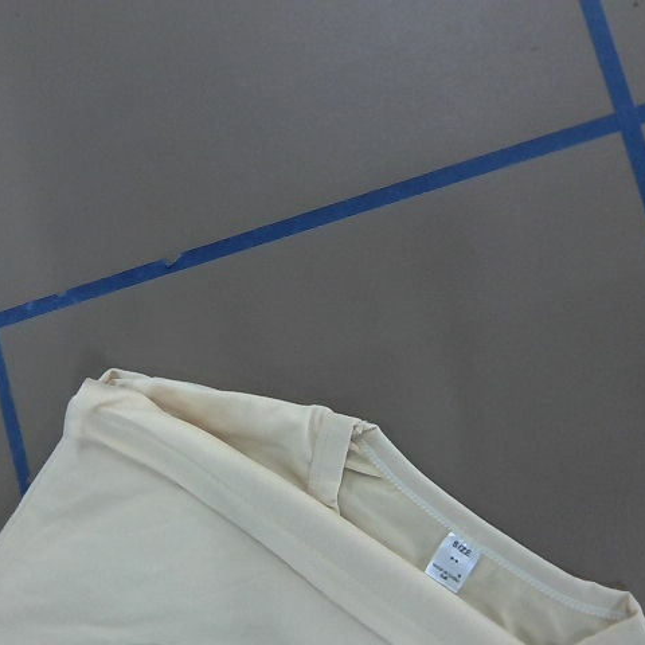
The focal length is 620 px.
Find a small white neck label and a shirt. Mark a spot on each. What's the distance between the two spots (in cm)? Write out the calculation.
Small white neck label: at (453, 561), depth ~ 33.1 cm
Shirt: at (191, 511), depth ~ 35.0 cm
Gap across the image ~ 14.4 cm
Depth gap = 35.0 - 33.1 = 1.9 cm
Distance = sqrt(gap across the image**2 + depth gap**2) = sqrt(14.4**2 + 1.9**2) = 14.5 cm
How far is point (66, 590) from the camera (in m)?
0.361
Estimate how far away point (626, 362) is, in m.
0.324
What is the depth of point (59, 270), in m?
0.388
